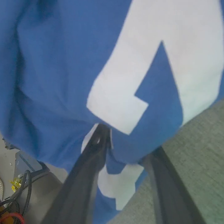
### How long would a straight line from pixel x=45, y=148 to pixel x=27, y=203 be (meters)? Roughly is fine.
0.25 meters.

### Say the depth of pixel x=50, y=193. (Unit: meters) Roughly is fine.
0.32 meters.

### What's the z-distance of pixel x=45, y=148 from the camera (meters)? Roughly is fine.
0.11 meters.

